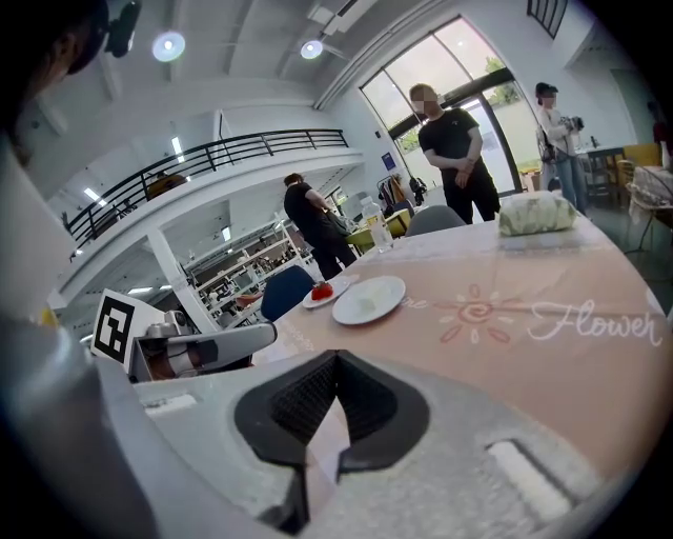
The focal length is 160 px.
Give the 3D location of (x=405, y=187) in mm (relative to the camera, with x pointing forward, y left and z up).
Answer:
(3661, -1725, 2118)

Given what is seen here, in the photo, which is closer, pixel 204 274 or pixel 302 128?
pixel 204 274

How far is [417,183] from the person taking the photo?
3.239m

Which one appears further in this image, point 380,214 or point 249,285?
point 249,285

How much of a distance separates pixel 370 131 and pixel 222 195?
12.829ft

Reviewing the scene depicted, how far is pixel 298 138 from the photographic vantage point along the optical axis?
125.88 inches

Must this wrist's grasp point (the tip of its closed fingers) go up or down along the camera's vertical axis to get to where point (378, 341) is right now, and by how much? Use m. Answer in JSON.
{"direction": "down", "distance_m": 0.043}

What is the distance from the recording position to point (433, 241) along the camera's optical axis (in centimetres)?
41.2

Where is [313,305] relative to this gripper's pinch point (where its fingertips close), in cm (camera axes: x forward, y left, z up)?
(27.9, 5.4, -3.6)

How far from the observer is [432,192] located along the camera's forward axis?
319.2cm

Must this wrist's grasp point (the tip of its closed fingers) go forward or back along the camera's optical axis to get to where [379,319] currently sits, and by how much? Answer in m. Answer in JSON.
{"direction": "forward", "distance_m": 0.135}

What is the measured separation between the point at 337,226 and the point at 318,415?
5.327ft

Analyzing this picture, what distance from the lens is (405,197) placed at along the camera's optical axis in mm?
3713

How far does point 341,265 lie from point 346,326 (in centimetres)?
154.3

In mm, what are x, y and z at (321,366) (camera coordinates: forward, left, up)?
(83, 10, -56)

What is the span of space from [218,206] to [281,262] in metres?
1.803

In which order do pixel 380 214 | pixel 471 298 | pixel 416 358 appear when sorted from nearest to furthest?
pixel 416 358 < pixel 471 298 < pixel 380 214

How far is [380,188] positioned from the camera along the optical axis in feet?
13.174

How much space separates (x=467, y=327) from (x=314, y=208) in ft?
5.158

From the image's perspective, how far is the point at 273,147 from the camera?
287.3 cm

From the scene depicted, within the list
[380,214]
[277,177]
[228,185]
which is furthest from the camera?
[277,177]

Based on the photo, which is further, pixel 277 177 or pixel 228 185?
pixel 277 177

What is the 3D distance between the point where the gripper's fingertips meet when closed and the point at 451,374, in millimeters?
117

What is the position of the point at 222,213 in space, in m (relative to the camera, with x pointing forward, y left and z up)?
(2.992, 2.611, 1.274)

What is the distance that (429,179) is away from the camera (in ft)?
10.714

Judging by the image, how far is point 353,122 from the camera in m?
3.507

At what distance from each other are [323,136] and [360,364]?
5.130 metres
